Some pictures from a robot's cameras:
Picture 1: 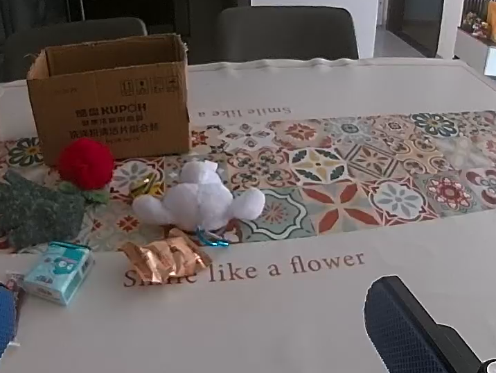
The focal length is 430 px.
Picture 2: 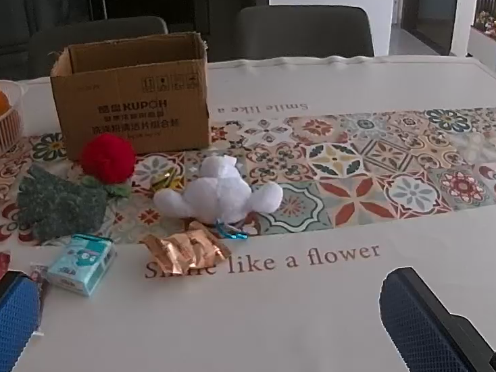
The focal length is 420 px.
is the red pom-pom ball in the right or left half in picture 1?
left
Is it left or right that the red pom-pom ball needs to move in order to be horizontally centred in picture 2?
right
